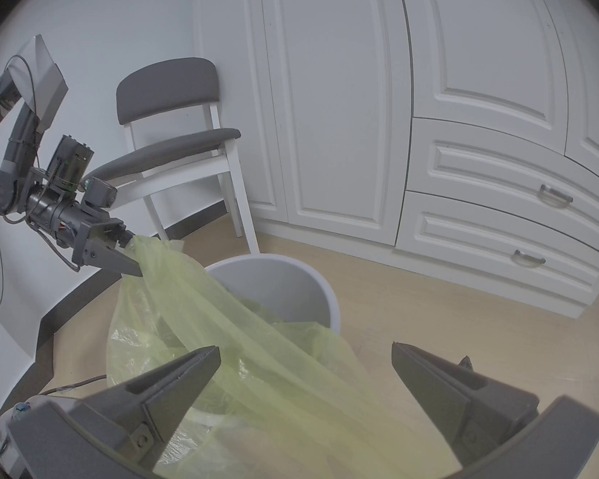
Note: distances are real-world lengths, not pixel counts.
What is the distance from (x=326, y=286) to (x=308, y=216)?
0.471m

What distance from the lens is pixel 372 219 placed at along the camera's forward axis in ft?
1.771

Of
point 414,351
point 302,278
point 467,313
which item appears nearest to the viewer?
point 414,351

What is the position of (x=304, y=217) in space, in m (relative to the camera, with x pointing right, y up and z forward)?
(0.018, 0.080, 0.681)

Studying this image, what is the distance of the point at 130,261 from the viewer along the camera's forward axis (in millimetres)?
157

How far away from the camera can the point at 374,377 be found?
0.979 feet

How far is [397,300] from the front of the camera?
45.9 centimetres

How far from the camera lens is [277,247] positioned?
0.761 metres

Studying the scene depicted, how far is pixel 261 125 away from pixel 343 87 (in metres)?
0.300

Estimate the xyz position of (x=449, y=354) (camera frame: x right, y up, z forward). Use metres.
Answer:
(0.339, -0.251, 0.300)

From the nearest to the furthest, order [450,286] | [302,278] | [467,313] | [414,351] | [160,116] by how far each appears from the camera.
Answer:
[414,351] < [302,278] < [467,313] < [450,286] < [160,116]

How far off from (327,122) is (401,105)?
0.650 ft

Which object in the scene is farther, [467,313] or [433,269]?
[433,269]

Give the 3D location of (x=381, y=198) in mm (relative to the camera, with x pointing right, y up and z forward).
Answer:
(230, 116, 495)

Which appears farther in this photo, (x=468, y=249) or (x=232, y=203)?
(x=232, y=203)

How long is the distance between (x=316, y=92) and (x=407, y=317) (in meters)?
0.643

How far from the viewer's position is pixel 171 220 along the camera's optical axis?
87.2cm

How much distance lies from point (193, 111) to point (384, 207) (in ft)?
3.441

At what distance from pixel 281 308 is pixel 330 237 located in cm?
40.3

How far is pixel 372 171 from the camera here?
1.554ft

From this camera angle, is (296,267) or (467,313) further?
(467,313)

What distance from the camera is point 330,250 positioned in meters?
0.700

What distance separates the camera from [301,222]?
70.0 cm
